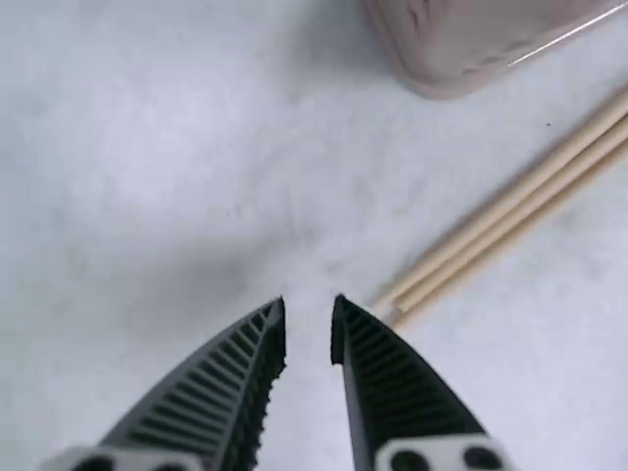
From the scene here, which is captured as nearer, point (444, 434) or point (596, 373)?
point (444, 434)

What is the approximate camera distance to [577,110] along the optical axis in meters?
0.14

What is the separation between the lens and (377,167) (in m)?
0.15

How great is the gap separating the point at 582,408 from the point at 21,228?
222mm

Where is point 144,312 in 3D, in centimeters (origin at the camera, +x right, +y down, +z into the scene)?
(-6.0, 3.1, 16.7)

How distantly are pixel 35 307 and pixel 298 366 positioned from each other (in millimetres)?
102

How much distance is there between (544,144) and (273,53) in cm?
9.4

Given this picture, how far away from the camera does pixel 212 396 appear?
92 millimetres

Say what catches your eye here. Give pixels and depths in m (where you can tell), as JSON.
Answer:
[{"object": "loose pale wooden chopsticks", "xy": [510, 203], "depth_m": 0.152}, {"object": "beige perforated plastic basket", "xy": [471, 40]}]

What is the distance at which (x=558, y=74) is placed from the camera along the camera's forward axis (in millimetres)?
143

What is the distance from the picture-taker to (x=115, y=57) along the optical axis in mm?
143

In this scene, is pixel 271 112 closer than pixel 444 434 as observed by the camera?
No

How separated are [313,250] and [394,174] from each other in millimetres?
39

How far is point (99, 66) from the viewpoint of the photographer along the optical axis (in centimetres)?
14.4

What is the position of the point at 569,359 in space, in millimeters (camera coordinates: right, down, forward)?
(99, 49, 168)

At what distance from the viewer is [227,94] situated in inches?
5.70

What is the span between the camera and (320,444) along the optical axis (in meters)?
0.18

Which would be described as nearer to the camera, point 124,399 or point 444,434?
point 444,434
